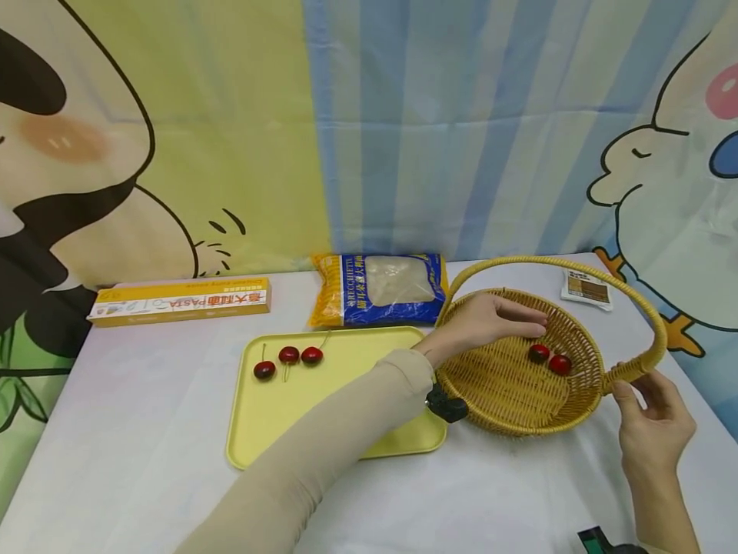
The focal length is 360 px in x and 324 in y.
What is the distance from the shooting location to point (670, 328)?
63.1 centimetres

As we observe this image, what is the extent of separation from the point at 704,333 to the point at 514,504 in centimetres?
47.3

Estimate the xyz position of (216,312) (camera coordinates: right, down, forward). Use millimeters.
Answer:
(-264, 69, 641)

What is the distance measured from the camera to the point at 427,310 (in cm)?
62.7

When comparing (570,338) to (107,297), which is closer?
(570,338)

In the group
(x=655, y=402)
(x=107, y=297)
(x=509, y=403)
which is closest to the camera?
(x=655, y=402)

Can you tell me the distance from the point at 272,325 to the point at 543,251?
23.02 inches

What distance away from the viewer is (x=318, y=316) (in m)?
0.61

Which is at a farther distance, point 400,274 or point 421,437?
point 400,274

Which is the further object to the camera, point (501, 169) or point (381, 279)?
point (381, 279)

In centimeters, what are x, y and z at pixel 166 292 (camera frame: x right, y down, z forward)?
(-35.0, 3.0, 64.5)

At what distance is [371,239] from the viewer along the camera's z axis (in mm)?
676

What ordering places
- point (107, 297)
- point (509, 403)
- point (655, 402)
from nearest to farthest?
point (655, 402) → point (509, 403) → point (107, 297)

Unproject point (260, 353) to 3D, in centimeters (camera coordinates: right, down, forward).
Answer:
(-17.6, 13.8, 60.0)

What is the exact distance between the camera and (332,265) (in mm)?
676

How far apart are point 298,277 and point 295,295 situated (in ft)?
0.17

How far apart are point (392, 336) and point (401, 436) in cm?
16.9

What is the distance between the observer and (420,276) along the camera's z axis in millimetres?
663

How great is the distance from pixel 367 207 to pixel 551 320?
0.38 metres

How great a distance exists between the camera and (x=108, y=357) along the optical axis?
602 mm

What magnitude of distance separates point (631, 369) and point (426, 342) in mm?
262

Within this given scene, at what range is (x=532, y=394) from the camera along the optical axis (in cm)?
55.6

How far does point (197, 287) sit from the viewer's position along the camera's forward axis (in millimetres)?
653
